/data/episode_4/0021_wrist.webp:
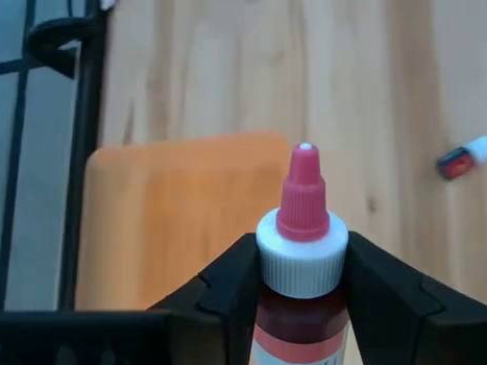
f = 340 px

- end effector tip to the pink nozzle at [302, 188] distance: 0.029 m
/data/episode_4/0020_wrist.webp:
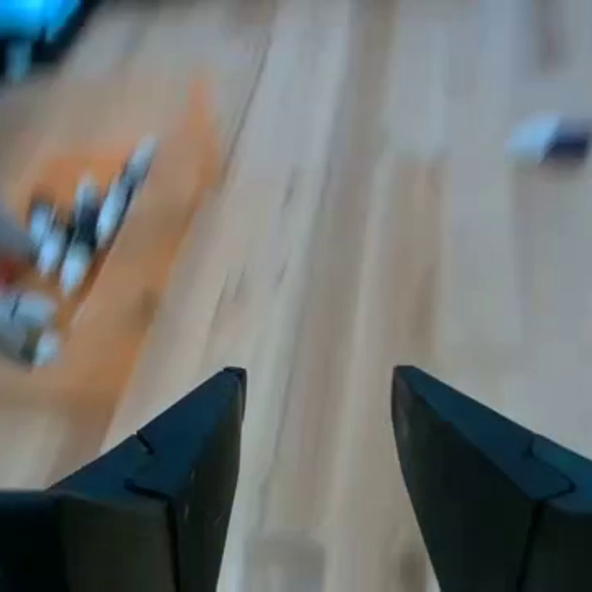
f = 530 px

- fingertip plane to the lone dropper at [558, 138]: 0.268 m
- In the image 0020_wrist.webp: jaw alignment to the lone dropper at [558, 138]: right: 0.178 m and up: 0.037 m
